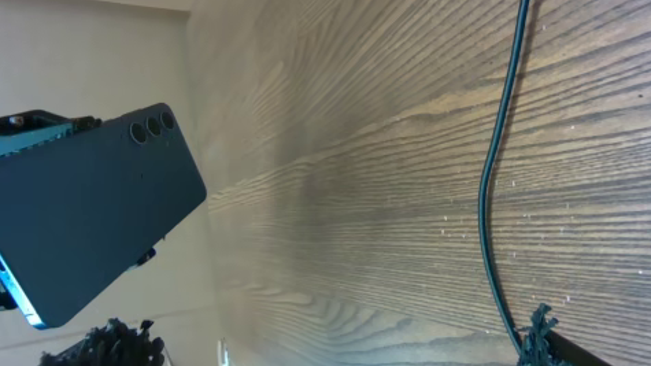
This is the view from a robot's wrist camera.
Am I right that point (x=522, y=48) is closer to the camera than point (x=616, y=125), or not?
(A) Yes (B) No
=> (B)
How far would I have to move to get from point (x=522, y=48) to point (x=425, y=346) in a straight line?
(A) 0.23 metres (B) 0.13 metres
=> (A)
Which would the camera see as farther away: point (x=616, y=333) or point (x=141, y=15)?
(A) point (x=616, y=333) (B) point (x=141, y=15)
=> (B)
